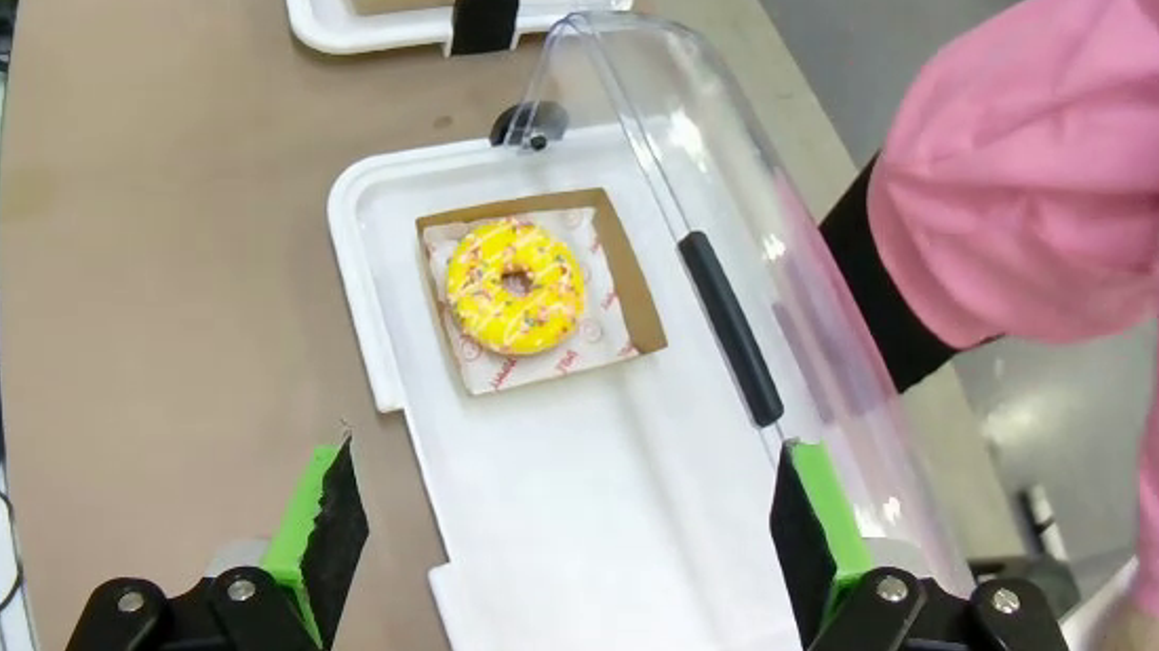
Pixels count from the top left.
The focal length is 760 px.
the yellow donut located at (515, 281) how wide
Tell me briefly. Around 9.0cm, I'd say.
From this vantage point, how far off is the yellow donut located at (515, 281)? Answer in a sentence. It's roughly 50.0cm from the lens.
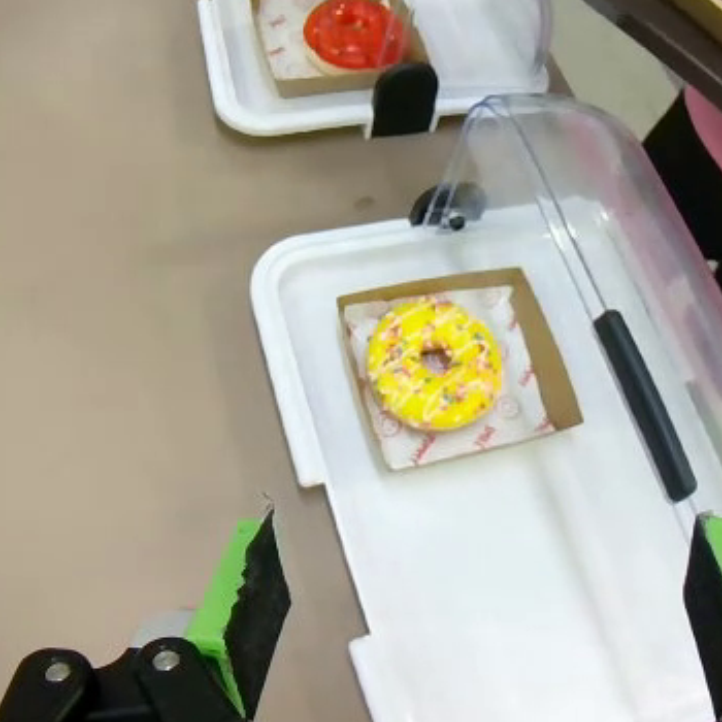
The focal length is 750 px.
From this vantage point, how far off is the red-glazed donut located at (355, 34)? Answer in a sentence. It's roughly 62.8cm from the lens.
